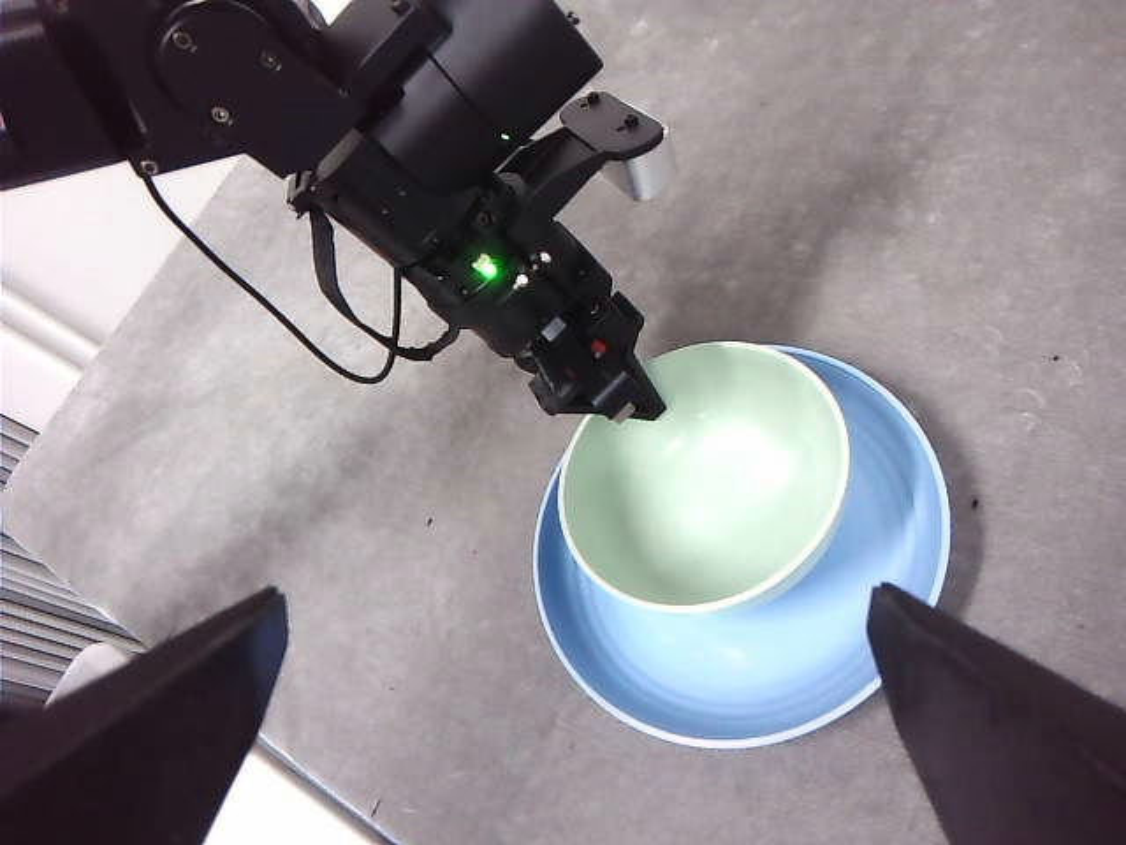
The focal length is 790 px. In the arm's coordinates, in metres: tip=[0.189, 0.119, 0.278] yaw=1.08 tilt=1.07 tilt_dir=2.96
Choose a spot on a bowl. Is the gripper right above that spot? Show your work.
Bowl: pixel (704, 477)
Where the gripper would land: (889, 839)
Gap right in the picture ≈ -0.055 m
Gap up in the picture ≈ 0.169 m
Picture right, in the arm's axes = (cos(yaw), sin(yaw)) = (cos(1.08), sin(1.08)) = (0.471, 0.882)
Picture up, in the arm's axes = (-sin(yaw), cos(yaw)) = (-0.882, 0.471)
Move = gap right × picture right + gap up × picture up = -0.055 × (0.471, 0.882) + 0.169 × (-0.882, 0.471) = (-0.175, 0.031) m
Goal = tip + move = (0.189, 0.119) + (-0.175, 0.031) = (0.014, 0.150) m
Length of the move = √((-0.175)² + 0.031²) = 0.178 m
Lined up (within 0.02 m)? 0.178 ≥ 0.02, so no
